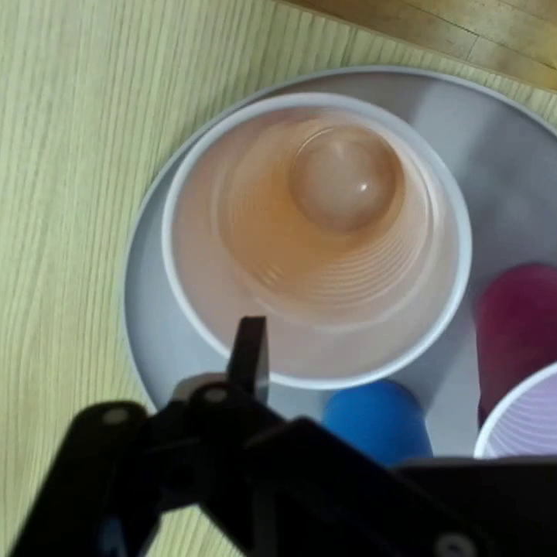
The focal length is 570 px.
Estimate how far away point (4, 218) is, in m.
0.315
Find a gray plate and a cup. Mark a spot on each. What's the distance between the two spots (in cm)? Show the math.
Gray plate: pixel (541, 203), depth: about 27.4 cm
Cup: pixel (317, 219), depth: about 28.2 cm
Difference in the image plane: about 10.8 cm
Depth difference = 28.2 - 27.4 = 0.8 cm
Total distance = sqrt(difference in the image plane^2 + depth difference^2) = sqrt(10.8^2 + 0.8^2) = 10.8 cm
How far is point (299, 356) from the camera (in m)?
0.194
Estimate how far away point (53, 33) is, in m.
0.275
